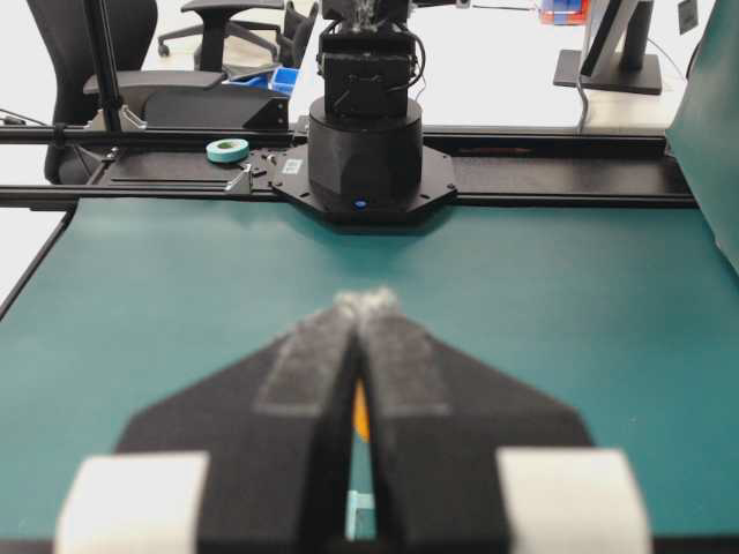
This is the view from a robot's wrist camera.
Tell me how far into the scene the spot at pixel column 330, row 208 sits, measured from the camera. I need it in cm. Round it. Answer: 76 cm
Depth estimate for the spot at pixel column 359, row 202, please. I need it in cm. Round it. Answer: 77 cm
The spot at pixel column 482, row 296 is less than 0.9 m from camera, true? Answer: yep
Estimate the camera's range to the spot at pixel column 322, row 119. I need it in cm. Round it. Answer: 75 cm
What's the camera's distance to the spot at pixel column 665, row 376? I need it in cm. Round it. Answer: 59 cm
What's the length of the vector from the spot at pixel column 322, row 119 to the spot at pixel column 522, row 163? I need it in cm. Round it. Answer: 29 cm
